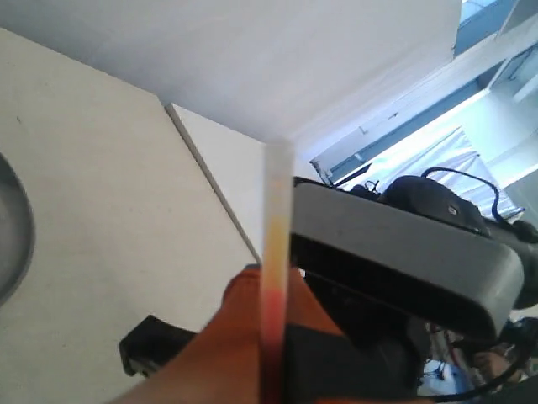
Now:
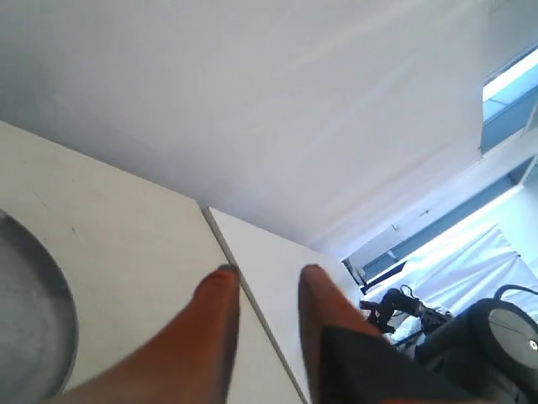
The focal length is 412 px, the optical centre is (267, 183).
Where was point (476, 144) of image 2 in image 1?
[450, 44]
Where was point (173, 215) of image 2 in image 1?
[132, 110]
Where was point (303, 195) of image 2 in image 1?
[272, 94]
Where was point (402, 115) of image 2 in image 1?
[378, 6]
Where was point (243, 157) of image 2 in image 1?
[207, 49]
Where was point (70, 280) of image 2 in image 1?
[18, 173]
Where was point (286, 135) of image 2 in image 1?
[254, 24]
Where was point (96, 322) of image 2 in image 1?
[52, 215]
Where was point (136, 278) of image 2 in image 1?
[94, 172]
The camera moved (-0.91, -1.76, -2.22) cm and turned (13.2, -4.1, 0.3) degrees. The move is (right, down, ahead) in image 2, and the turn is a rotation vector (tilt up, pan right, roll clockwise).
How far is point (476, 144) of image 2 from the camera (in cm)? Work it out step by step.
In image 1: (450, 44)
Lens distortion: small
Without the rotation = (450, 44) rotated by (-13.2, 4.1, -0.3) degrees = (476, 140)
Parallax in y = 140 - 144 = -4 px, too small to triangulate
Depth by eye ≈ 186.3 cm
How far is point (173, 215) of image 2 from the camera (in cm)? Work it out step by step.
In image 1: (132, 110)
Lens distortion: small
Without the rotation = (132, 110) rotated by (-13.2, 4.1, -0.3) degrees = (166, 207)
Parallax in y = 207 - 215 = -8 px, too small to triangulate
Depth by eye ≈ 88.5 cm
